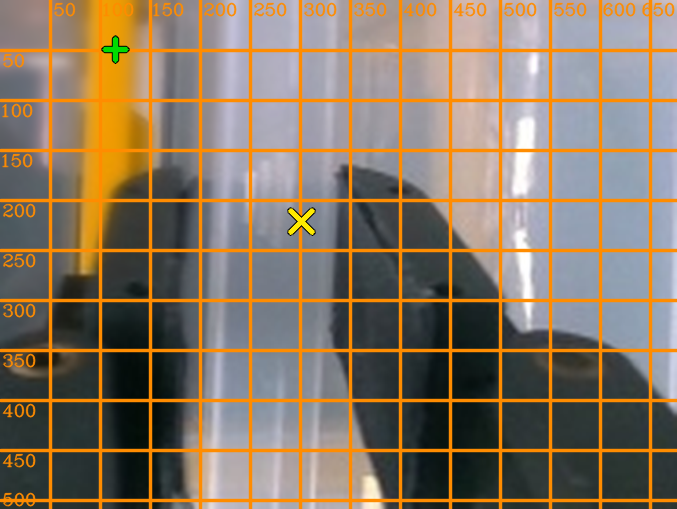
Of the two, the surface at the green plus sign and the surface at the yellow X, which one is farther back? It's the surface at the green plus sign.
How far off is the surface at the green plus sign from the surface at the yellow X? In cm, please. About 12.4 centimeters, straight-line.
